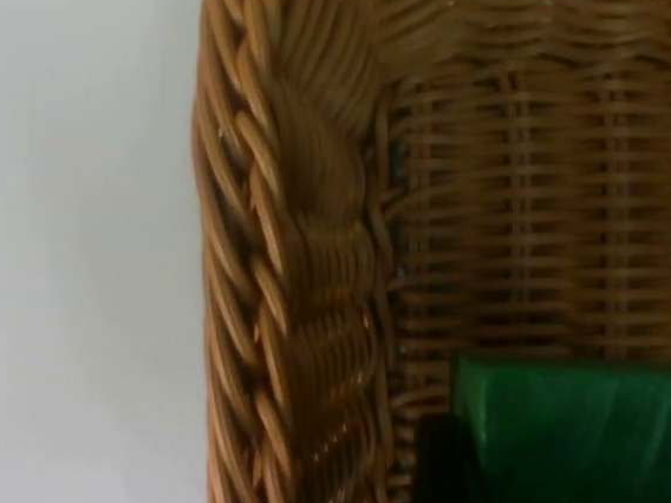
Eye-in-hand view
quick q: the point at column 337, row 151 under 28 centimeters from the cam?
(A) No
(B) Yes
=> B
Seen from the camera, which is farther off, the point at column 442, row 119 or the green cube located at column 581, row 441?
(A) the point at column 442, row 119
(B) the green cube located at column 581, row 441
=> A
How far into the scene is the point at column 397, row 143, counting from the camera?
(A) 10.5 centimeters
(B) 29.4 centimeters
(C) 6.2 centimeters
(D) 17.5 centimeters
=> D
Answer this for the image: the point at column 268, row 159 closer to the camera than the point at column 645, row 158?
(A) Yes
(B) No
=> A
